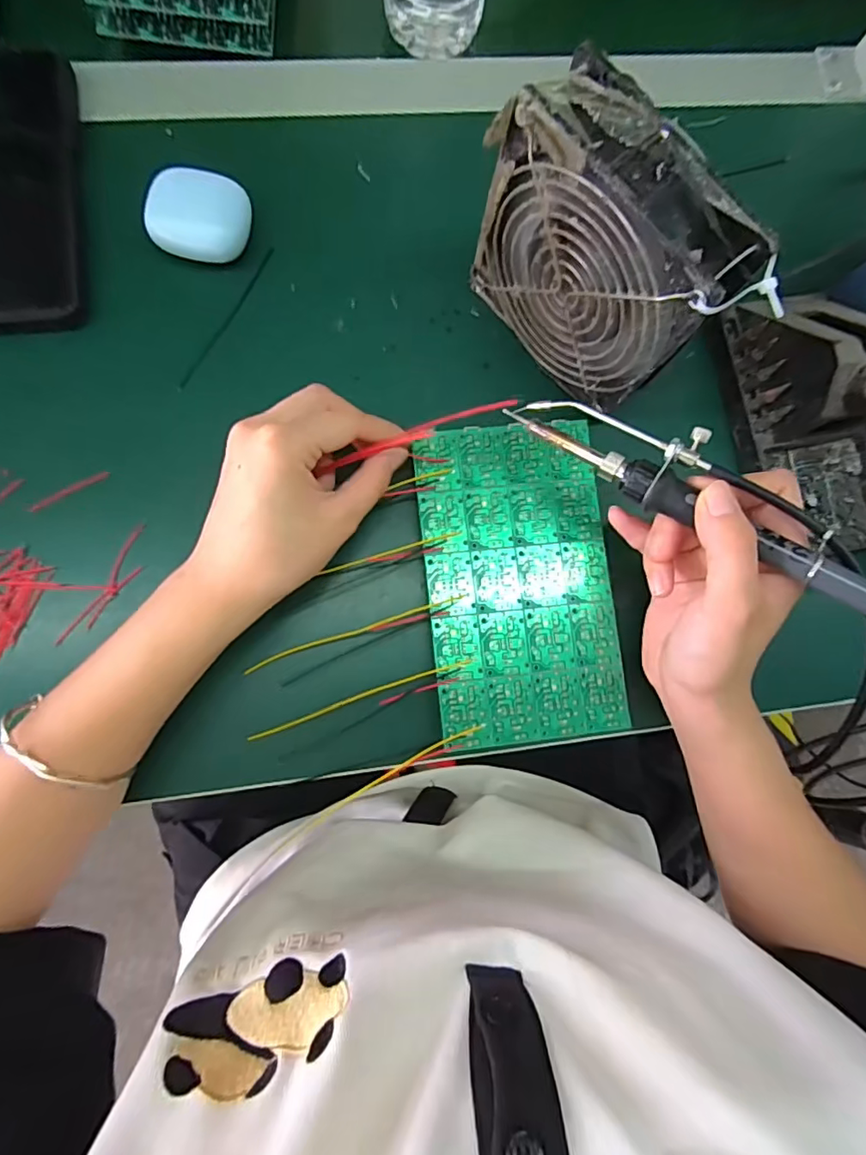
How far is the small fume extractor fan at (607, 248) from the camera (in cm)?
27.5
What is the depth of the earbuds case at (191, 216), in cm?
31.1
